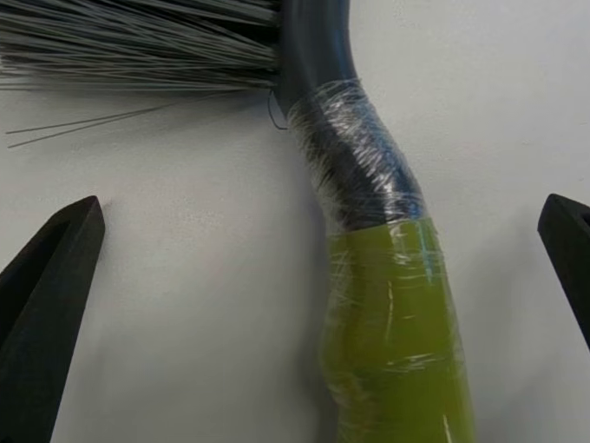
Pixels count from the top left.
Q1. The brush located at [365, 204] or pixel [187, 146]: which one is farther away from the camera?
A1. Pixel [187, 146].

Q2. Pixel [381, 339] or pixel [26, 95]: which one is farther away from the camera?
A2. Pixel [26, 95].

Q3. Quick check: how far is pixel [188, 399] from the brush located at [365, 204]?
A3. 6.2 centimetres.

